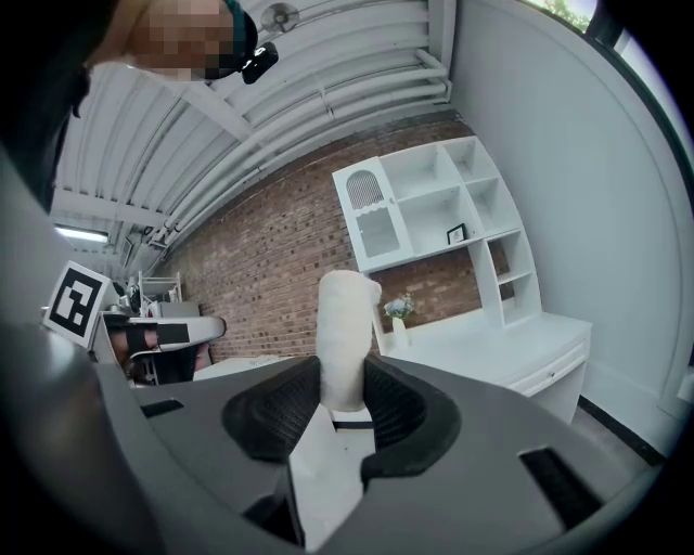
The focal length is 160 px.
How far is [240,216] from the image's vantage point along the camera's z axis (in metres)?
1.501

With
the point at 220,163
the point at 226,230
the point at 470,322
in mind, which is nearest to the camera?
the point at 470,322

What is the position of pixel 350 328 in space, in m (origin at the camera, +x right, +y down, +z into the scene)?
(0.003, 0.036, 0.102)

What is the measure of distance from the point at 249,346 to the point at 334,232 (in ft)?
4.464

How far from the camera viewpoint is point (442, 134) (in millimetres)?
1000

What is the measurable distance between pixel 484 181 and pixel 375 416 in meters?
1.161

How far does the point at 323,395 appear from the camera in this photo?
0.096 meters

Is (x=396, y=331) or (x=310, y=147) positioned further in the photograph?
(x=310, y=147)

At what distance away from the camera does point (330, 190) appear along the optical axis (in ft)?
4.086

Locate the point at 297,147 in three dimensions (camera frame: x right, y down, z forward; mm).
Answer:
(-417, -1095, 1185)

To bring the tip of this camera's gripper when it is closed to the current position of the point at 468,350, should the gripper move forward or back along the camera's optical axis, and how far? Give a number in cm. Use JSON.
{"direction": "forward", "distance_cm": 50.0}

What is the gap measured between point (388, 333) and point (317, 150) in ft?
5.484

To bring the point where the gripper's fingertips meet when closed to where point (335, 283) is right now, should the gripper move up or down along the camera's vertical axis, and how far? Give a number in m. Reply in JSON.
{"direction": "up", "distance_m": 0.046}

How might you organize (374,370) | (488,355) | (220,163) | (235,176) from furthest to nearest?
(235,176)
(220,163)
(488,355)
(374,370)

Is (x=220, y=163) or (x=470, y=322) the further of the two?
(x=220, y=163)

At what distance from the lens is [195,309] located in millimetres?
1529

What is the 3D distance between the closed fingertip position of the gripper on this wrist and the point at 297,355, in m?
1.377

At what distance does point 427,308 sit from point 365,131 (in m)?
1.564

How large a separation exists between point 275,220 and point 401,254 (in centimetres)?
114.6

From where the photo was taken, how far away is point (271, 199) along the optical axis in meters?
1.399

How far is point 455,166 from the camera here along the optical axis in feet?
3.038

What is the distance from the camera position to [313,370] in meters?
0.094

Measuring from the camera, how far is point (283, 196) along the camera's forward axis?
53.63 inches

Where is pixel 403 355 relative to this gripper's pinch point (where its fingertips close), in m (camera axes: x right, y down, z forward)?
(0.323, 0.390, 0.692)

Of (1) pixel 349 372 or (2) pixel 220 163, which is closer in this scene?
(1) pixel 349 372

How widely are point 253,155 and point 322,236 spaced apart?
996 millimetres

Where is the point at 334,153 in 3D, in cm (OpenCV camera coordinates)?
(-9.7, -106.6, 125.3)
